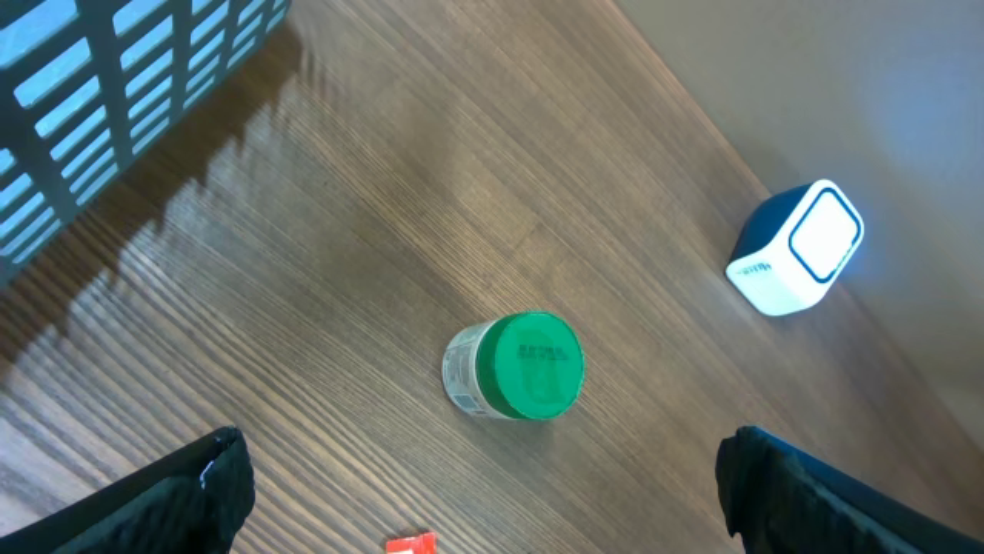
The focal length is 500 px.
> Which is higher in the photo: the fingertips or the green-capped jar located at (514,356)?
the green-capped jar located at (514,356)
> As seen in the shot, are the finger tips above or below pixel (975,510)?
above
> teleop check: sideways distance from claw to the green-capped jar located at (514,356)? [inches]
0.5 to the right
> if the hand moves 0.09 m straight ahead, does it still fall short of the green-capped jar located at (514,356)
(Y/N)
Y
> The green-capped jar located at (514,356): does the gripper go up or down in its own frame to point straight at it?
down
